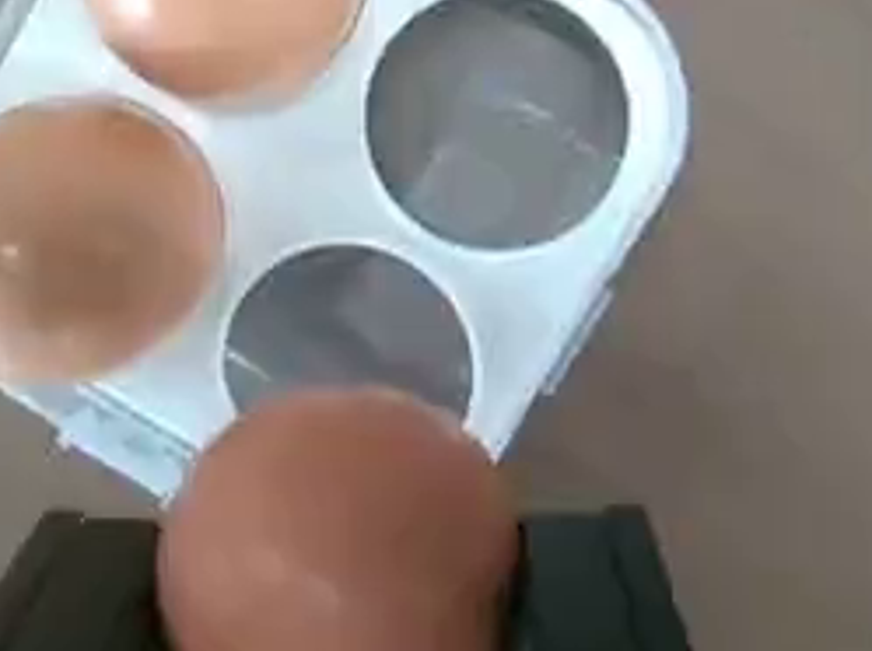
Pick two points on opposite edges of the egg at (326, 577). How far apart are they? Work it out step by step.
Physical size ≈ 3.2 cm
Opposite edges: (159, 577), (509, 577)
Size in the image = 509 - 159 = 350 px
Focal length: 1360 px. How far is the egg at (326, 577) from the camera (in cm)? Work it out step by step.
Depth = focal length × physical size / size in the image = 1360 × 3.2 / 350 = 12.4 cm
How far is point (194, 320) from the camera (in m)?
0.215
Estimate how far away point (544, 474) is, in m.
0.244
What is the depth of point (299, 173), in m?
0.213
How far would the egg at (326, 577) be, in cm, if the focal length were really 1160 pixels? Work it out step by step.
Depth = focal length × physical size / size in the image = 1160 × 3.2 / 350 = 10.6 cm
